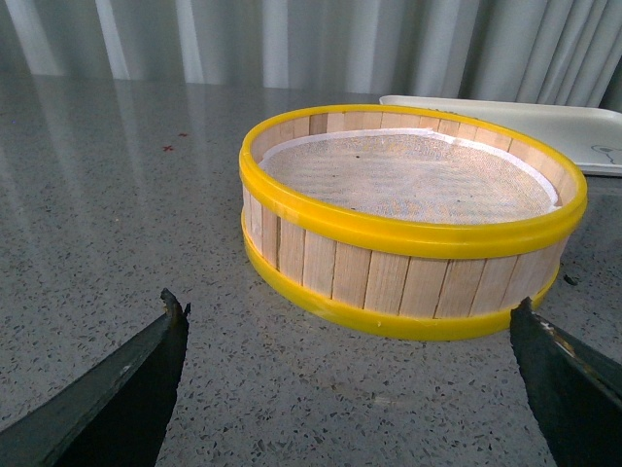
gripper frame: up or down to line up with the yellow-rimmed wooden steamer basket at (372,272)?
down
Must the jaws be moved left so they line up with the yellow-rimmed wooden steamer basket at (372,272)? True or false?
false
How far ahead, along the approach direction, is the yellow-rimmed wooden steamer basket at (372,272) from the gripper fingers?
7.5 cm
